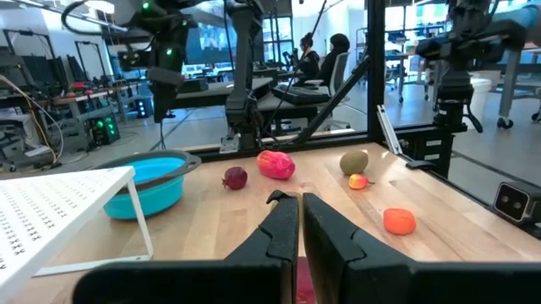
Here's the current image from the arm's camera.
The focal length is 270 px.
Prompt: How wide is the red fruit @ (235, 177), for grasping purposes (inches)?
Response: 1.8

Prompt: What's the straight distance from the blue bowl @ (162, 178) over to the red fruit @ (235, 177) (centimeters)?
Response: 15.5

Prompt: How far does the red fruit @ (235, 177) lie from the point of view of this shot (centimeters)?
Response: 56.1

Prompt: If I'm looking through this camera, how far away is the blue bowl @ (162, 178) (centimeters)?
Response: 44.6

